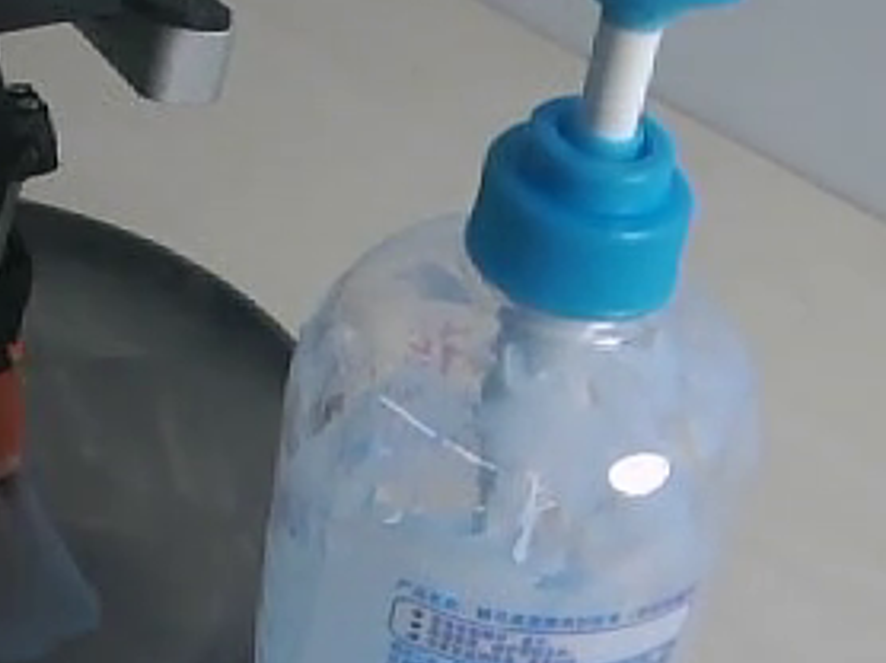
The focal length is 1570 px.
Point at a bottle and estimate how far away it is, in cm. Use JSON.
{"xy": [517, 431], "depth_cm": 25.3}
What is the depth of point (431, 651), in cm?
26.7
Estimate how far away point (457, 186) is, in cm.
62.5
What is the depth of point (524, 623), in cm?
26.2
